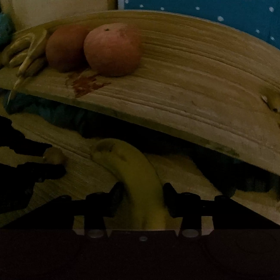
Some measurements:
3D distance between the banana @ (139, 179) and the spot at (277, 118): 170 mm
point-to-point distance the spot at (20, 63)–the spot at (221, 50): 354 mm
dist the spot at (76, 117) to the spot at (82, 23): 143 mm
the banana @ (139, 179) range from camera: 136 mm
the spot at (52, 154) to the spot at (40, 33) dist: 195 mm
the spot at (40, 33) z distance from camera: 176 mm
